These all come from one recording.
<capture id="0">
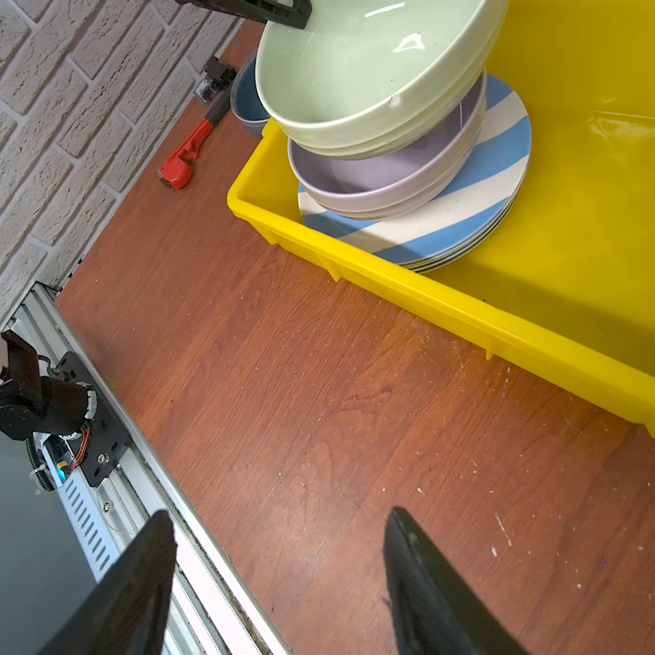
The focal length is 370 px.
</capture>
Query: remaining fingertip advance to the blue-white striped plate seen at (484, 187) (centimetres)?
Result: 24.3 cm
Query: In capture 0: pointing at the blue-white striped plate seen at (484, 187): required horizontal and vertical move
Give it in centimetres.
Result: right by 16.8 cm, then up by 4.4 cm
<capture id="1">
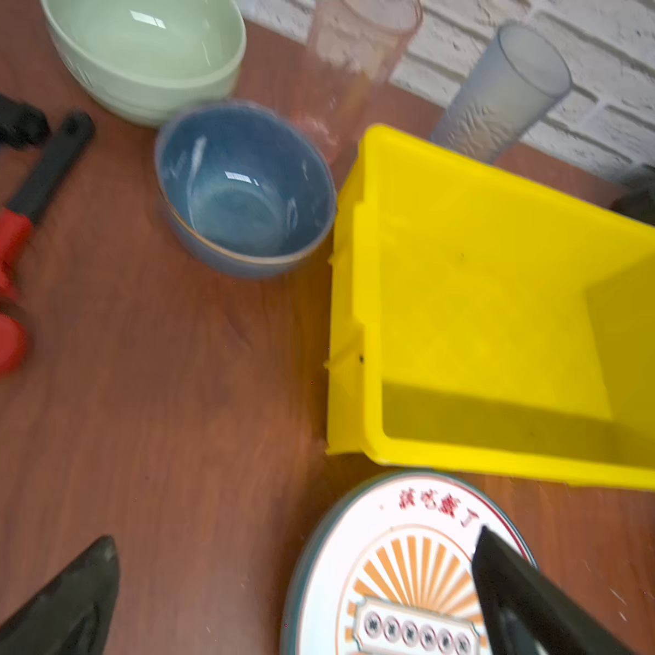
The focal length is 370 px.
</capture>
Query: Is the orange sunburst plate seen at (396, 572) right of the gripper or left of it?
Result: right
